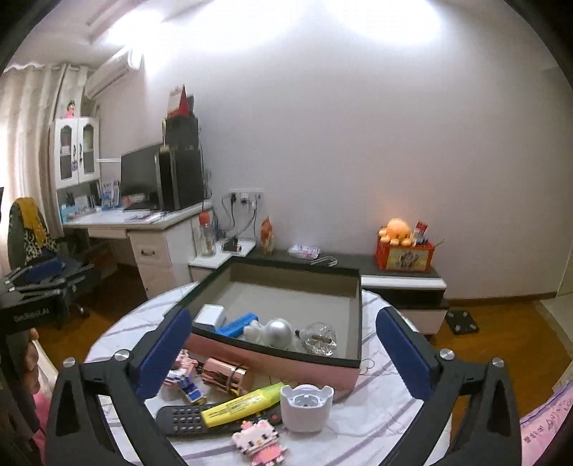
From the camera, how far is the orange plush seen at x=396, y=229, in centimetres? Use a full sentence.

In camera coordinates, the orange plush seen at x=396, y=229 has a depth of 108.1 centimetres.

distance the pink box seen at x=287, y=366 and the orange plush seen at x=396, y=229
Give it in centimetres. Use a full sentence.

The orange plush seen at x=396, y=229 lies at a distance from the pink box seen at x=287, y=366 of about 106.6 centimetres.

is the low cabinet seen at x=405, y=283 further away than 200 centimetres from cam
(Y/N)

N

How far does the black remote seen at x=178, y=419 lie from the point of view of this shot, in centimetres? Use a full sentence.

The black remote seen at x=178, y=419 appears at a camera distance of 16.9 centimetres.

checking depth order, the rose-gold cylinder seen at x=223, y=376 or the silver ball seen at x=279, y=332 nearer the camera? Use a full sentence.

Comparing how far the rose-gold cylinder seen at x=223, y=376 and the silver ball seen at x=279, y=332 are from the camera, the nearer is the rose-gold cylinder.

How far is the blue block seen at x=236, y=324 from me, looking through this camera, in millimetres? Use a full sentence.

Along the camera's viewing axis, the blue block seen at x=236, y=324 is 334 millimetres out.

